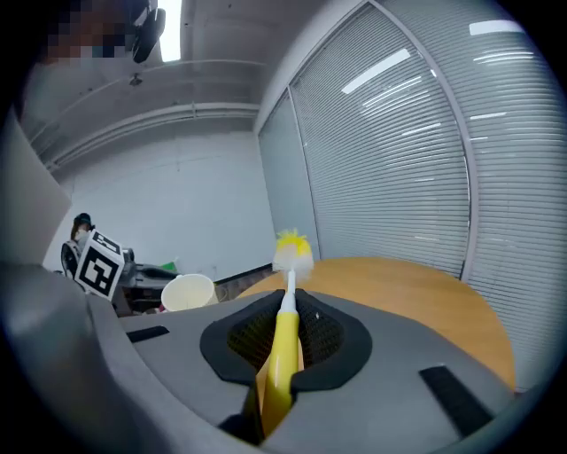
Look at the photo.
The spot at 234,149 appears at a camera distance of 198.5 centimetres.
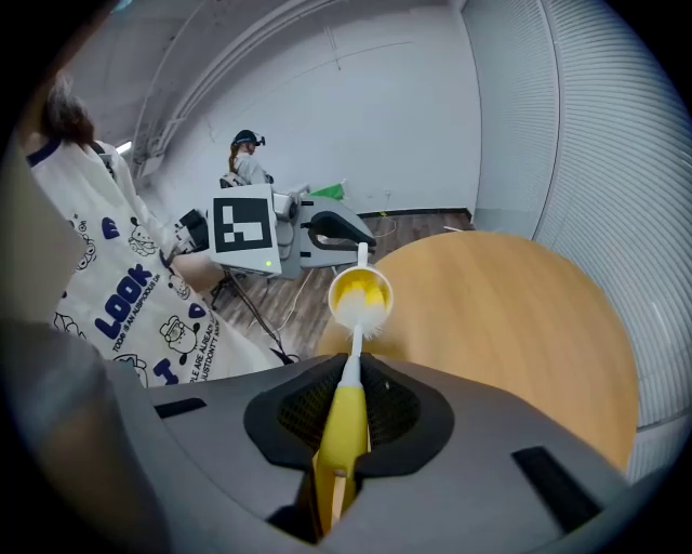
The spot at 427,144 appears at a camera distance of 141.4 centimetres.
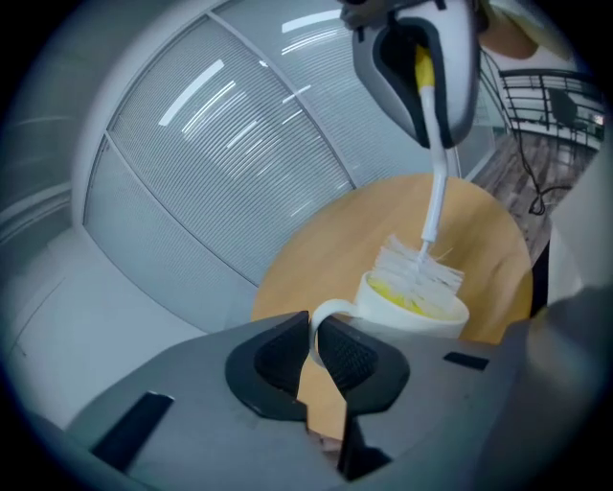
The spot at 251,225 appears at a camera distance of 89.6 centimetres.
